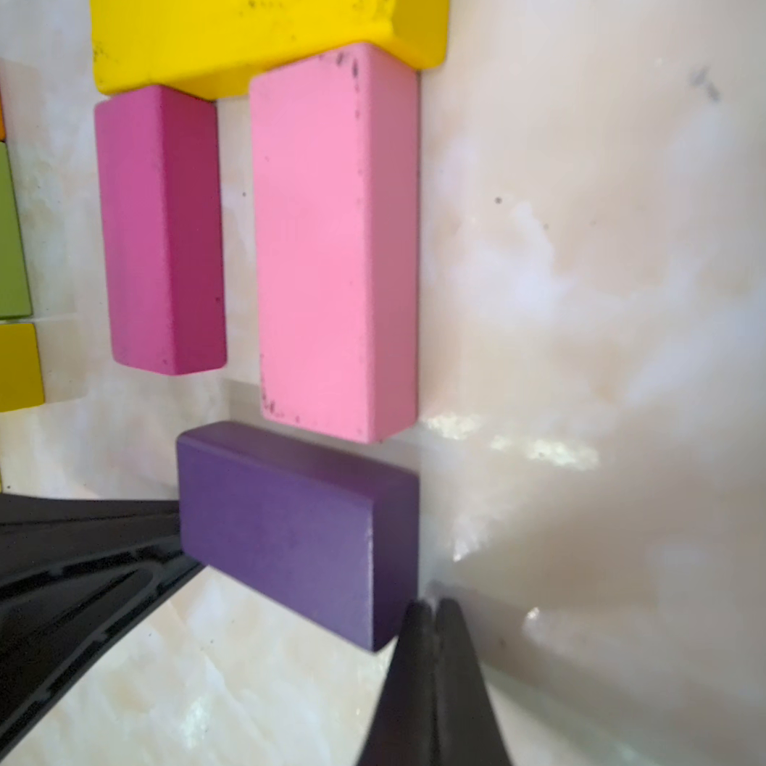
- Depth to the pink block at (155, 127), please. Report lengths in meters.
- approximately 0.107 meters
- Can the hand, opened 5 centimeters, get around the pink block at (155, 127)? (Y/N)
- Y
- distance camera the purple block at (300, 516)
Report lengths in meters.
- approximately 0.093 meters
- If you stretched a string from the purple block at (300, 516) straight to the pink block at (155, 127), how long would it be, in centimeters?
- approximately 8.5 centimeters
